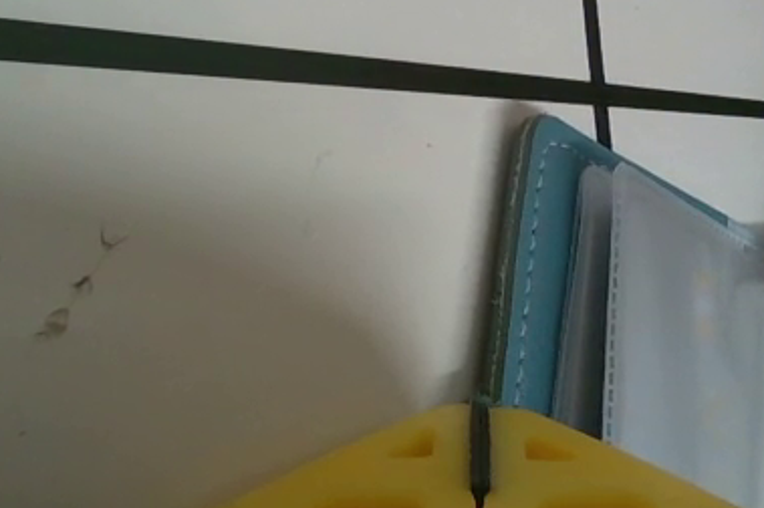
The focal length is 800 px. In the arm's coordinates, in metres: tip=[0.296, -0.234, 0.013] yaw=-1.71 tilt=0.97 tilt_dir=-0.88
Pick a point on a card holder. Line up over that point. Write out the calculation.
Card holder: pixel (543, 279)
Where the gripper would land: (429, 442)
Gap right in the picture ≈ 0.016 m
Gap up in the picture ≈ 0.020 m
Picture right, in the arm's axes = (cos(yaw), sin(yaw)) = (cos(-1.71), sin(-1.71)) = (-0.139, -0.990)
Picture up, in the arm's axes = (-sin(yaw), cos(yaw)) = (0.990, -0.139)
Move = gap right · picture right + gap up · picture up = 0.016 · (-0.139, -0.990) + 0.020 · (0.990, -0.139) = (0.018, -0.019) m
New position = tip + move = (0.296, -0.234) + (0.018, -0.019) = (0.314, -0.253) m
Length of the move = √(0.018² + (-0.019)²) = 0.026 m
Lined up to begin with (within 0.02 m)? 0.026 ≥ 0.02, so no
